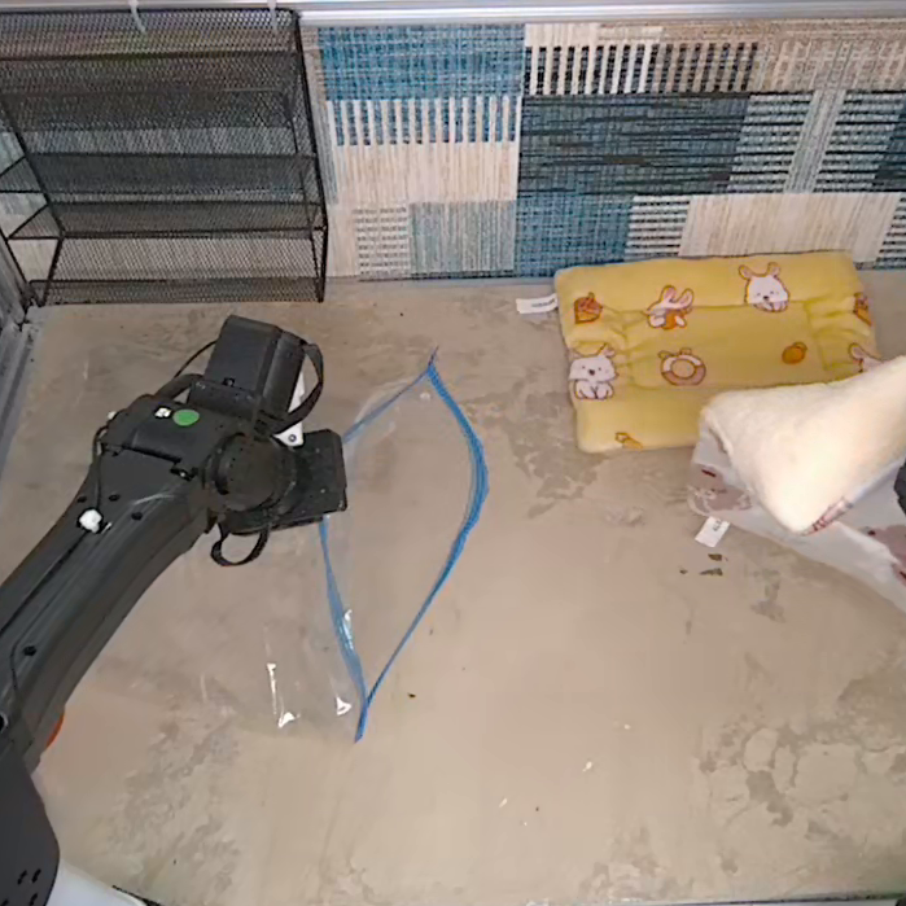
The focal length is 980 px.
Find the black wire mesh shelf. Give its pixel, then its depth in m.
(127, 157), 1.108 m
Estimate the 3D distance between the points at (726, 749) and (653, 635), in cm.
12.0
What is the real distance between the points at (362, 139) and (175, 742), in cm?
65.6
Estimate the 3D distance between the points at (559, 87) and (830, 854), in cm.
77.7
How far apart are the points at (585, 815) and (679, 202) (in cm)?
70.0
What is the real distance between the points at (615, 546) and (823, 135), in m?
0.527
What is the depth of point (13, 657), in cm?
46.1
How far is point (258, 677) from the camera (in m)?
0.869
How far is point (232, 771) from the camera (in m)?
0.864
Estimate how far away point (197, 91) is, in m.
1.051
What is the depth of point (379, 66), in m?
1.034
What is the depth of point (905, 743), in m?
0.872
